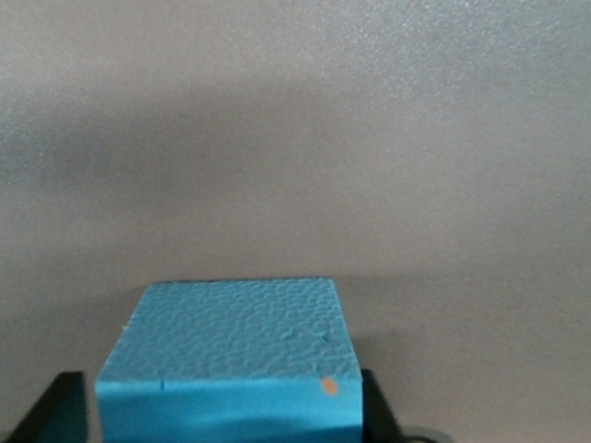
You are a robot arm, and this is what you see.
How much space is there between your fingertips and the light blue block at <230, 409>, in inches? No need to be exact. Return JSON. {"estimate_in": 2}
